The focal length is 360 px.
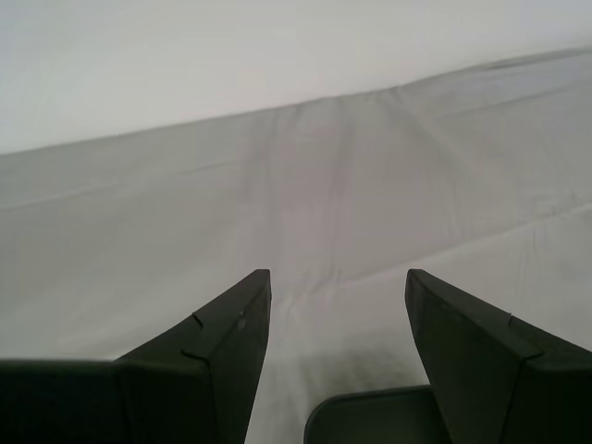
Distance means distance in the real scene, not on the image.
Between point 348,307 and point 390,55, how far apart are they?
0.267 metres

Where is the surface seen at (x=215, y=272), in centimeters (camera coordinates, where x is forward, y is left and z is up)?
(32.2, 7.8, -4.2)

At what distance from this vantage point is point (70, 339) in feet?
0.947

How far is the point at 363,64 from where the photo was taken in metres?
0.382

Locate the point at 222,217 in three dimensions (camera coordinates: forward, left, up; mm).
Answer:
(343, 77, 7)

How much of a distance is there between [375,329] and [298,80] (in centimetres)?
25.5

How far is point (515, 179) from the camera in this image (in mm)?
396

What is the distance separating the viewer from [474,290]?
339mm

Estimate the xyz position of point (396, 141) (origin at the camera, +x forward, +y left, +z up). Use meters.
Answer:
(0.399, -0.102, 0.092)

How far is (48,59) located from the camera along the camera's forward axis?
0.270 m

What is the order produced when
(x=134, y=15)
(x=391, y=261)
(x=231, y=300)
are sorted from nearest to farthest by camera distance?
(x=231, y=300)
(x=134, y=15)
(x=391, y=261)

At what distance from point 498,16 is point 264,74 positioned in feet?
0.859

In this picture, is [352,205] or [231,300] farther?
[352,205]

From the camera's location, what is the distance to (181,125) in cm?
37.3

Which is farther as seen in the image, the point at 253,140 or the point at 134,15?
the point at 253,140

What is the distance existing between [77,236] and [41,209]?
4.5 cm

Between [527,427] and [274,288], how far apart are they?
10.76 inches

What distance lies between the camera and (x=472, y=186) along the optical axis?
38.7 cm

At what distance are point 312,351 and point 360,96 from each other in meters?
0.285

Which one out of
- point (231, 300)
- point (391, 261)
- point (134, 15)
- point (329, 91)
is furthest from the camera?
point (329, 91)

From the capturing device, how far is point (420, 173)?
1.268 ft

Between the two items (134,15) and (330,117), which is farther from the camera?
(330,117)

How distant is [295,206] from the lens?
0.355 metres
